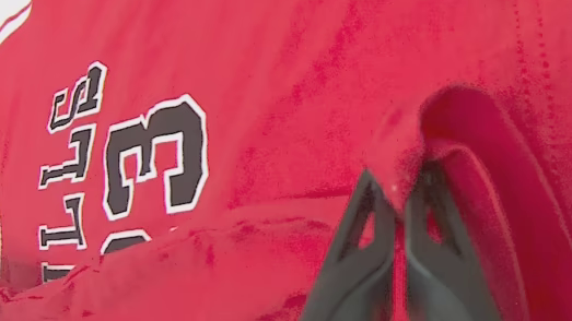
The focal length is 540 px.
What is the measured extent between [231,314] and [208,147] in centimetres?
6.0

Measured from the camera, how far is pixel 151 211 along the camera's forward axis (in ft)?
0.774

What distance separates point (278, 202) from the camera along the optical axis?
17.2 centimetres

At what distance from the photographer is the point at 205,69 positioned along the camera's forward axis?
0.214 metres

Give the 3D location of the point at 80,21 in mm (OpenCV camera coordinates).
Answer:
(-106, -74, 305)

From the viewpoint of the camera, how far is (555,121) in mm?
109

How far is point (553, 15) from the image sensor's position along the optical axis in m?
0.110

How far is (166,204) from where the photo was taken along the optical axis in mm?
228

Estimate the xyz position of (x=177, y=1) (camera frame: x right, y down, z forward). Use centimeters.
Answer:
(-4.4, -6.6, 23.3)

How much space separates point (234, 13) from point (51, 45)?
17.0cm

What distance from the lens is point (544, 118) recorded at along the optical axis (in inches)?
4.34

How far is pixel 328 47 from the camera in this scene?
0.163 meters

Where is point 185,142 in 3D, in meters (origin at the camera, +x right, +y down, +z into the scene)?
(-0.038, -0.007, 0.220)

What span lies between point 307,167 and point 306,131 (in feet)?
0.036

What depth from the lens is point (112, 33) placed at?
27.6 cm
